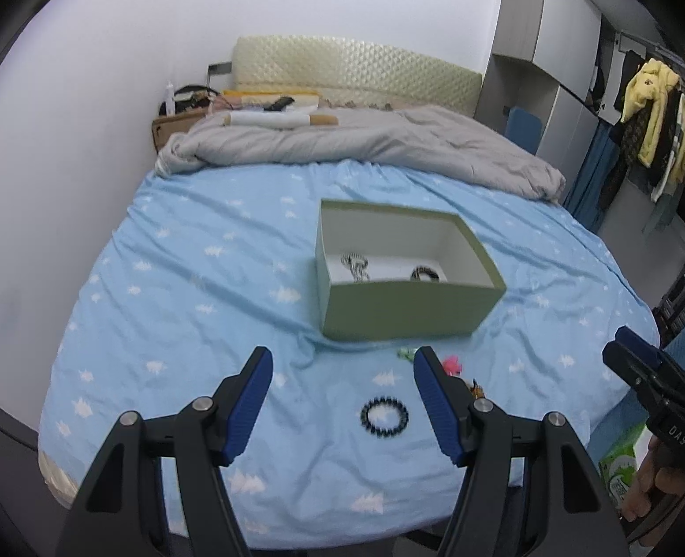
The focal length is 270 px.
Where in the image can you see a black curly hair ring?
[385,417]

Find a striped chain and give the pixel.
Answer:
[356, 267]

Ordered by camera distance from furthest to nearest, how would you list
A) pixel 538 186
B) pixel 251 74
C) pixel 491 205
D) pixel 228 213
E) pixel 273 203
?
pixel 251 74
pixel 538 186
pixel 491 205
pixel 273 203
pixel 228 213

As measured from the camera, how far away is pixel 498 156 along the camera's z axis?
0.95m

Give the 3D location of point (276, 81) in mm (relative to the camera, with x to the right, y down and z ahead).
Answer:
(-419, -1256, 1361)

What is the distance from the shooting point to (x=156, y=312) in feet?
1.09

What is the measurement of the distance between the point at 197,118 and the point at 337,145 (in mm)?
1042

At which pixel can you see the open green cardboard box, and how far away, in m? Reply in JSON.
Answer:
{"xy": [403, 312], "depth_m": 0.322}

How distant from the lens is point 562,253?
626mm

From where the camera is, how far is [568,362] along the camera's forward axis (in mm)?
348

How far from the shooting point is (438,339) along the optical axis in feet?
1.21

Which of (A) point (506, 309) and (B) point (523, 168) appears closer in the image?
(A) point (506, 309)

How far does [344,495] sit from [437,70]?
215.6cm

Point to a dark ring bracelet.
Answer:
(425, 271)

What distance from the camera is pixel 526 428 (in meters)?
0.06

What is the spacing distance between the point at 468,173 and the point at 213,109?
127.7 centimetres

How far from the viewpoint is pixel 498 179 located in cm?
85.0

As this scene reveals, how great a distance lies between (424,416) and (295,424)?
0.492ft

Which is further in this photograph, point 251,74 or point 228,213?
point 251,74

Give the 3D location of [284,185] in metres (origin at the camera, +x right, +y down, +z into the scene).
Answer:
(-0.142, -0.231, 0.632)

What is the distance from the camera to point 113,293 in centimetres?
33.8
